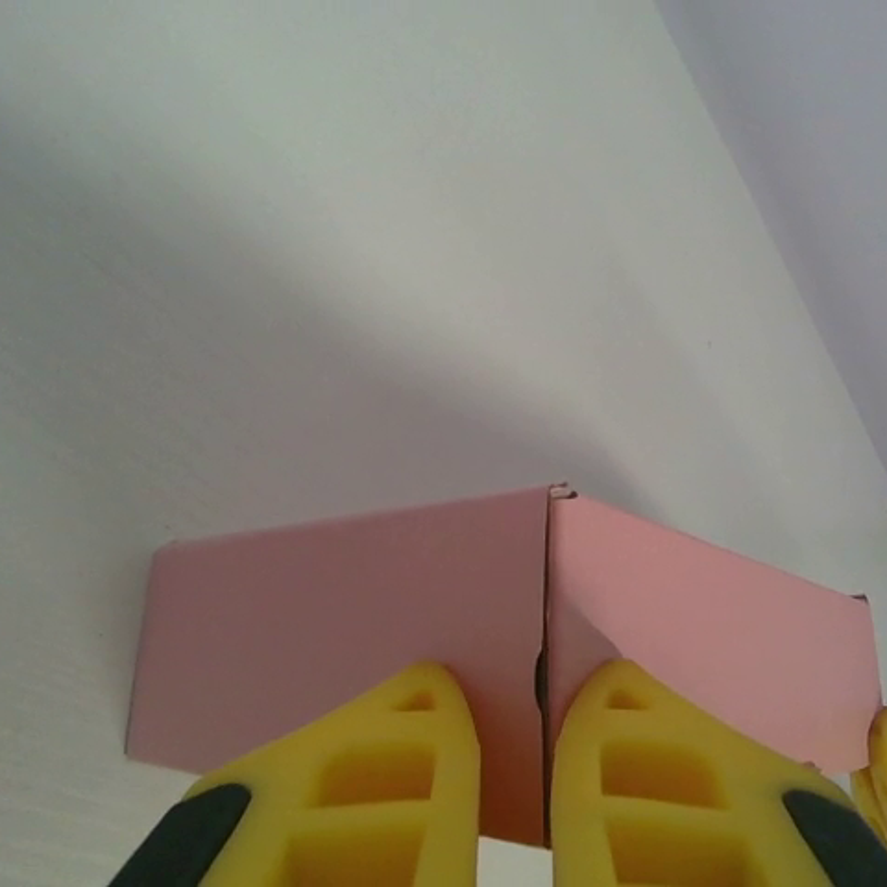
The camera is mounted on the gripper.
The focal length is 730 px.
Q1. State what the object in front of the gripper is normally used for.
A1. It is normally used for holding or packaging items.

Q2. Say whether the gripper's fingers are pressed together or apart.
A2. Apart, with a gap between them.

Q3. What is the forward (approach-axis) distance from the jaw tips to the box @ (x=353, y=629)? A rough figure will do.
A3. 1 centimeter

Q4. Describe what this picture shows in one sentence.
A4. Two yellow gripper fingers with cut-out slots are positioned at a pink cardboard box on a plain whitish surface.

